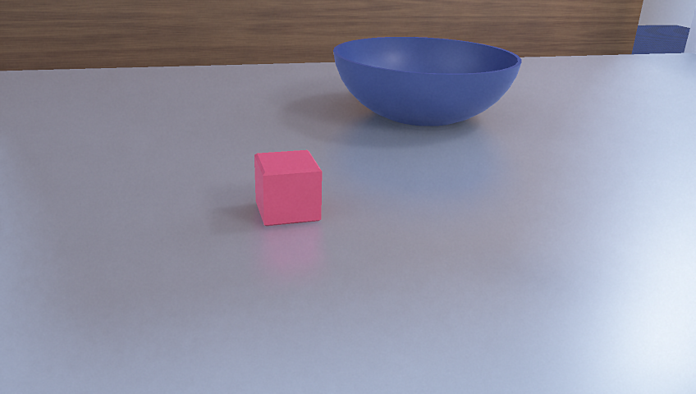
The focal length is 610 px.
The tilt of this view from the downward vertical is 66°.
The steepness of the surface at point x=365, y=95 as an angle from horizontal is 55°.
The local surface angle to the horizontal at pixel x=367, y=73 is 80°.
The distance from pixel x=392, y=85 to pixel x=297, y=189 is 0.158 m.
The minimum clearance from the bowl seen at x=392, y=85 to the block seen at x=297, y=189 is 0.125 m.
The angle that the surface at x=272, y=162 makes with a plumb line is 90°.
